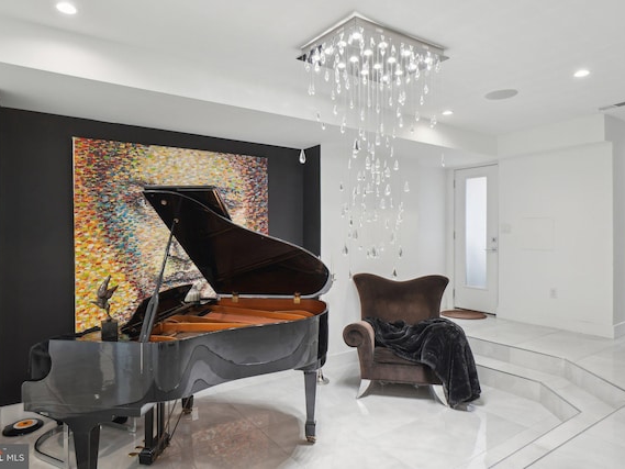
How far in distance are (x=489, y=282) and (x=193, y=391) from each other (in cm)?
510

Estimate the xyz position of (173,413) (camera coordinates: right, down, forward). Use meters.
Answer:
(-1.17, 1.49, 3.35)

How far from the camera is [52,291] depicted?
127 inches

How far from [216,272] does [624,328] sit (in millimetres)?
4858

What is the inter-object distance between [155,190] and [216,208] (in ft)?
1.38

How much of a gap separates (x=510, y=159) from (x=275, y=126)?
3532mm

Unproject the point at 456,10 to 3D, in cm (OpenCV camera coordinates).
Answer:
(84, -131, 239)

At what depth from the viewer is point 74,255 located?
3.26 metres

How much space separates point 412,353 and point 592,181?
3.09 meters

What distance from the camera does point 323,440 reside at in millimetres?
2934

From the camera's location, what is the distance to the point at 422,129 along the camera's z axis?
4522 millimetres

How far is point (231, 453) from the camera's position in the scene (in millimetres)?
2753

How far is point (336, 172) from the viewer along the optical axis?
15.1ft

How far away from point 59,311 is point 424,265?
15.6ft

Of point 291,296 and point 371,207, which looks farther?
point 371,207

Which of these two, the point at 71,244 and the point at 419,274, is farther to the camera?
the point at 419,274

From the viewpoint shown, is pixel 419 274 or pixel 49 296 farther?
pixel 419 274

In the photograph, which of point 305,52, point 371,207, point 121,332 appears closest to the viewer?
point 121,332

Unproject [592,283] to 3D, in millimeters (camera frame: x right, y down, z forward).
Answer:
(3281, 579, 4812)

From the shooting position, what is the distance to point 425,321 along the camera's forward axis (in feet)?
13.1

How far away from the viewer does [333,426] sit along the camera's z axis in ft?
10.4

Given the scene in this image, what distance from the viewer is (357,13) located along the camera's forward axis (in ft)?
7.82

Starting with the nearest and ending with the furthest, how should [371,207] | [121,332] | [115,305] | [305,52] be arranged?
[121,332] → [305,52] → [115,305] → [371,207]
